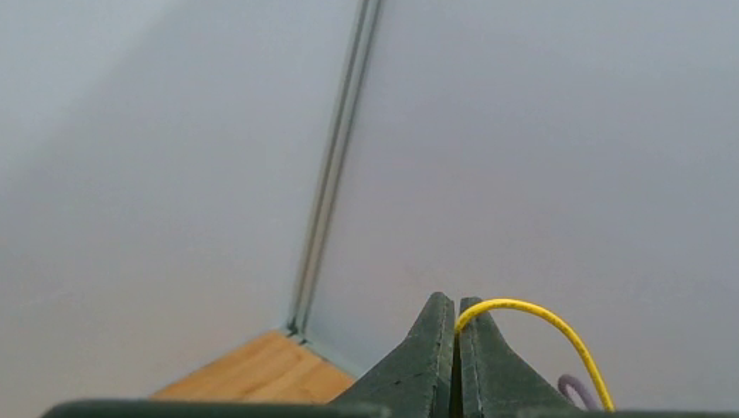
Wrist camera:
So how far away from us is the point at (34, 396) in this picture? (in centimeters)
79.0 centimeters from the camera.
Need depth of the point at (415, 74) from the camera. (in centimeters)
Maybe 97.3 centimeters.
please estimate depth for the point at (380, 285)
(in centimeters)
Depth: 110.5 centimeters.
Which is farther from the spot the photo was taken from, the point at (281, 55) or the point at (173, 68)?
Probably the point at (281, 55).
